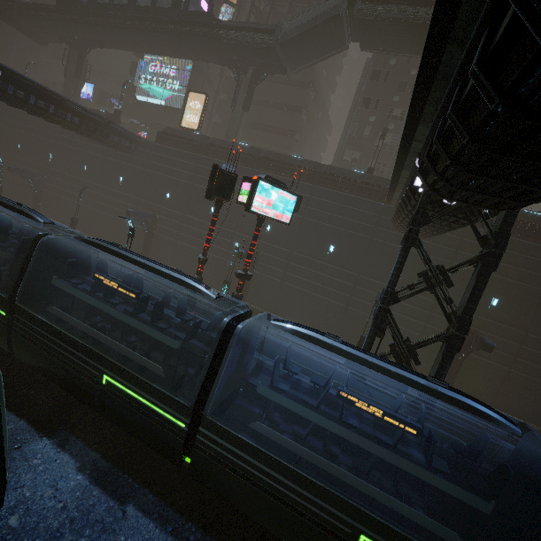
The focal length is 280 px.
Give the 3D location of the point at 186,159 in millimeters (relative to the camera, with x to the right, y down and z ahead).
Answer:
(-8419, -11085, 28372)

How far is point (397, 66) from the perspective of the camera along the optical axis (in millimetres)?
30457

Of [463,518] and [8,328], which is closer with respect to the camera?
[463,518]

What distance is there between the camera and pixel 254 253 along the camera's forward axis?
81.9 ft

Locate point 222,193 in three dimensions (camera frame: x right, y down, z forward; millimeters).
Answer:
(-2155, -3476, 12774)

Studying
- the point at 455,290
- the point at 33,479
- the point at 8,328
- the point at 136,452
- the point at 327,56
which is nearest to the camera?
the point at 33,479

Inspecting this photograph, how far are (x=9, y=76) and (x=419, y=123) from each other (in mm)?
25996

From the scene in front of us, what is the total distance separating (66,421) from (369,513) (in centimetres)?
1008

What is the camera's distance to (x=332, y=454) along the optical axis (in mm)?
8482

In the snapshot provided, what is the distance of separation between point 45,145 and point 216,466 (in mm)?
43103

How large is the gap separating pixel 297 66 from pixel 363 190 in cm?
1640

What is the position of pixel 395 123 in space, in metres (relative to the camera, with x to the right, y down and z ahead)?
(14.21, -16.74, 32.06)

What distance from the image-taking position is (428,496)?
804 cm

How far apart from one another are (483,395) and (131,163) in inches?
1515

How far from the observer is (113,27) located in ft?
105

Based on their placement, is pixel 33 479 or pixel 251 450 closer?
pixel 251 450

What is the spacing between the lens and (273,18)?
36649 millimetres

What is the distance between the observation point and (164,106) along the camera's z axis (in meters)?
41.2

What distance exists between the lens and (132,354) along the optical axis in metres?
8.94

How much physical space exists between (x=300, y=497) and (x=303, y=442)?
2.06m

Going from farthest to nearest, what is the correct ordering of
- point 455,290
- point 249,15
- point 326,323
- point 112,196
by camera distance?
point 249,15 > point 112,196 > point 326,323 > point 455,290

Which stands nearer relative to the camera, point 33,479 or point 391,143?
point 33,479

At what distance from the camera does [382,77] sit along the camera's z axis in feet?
102
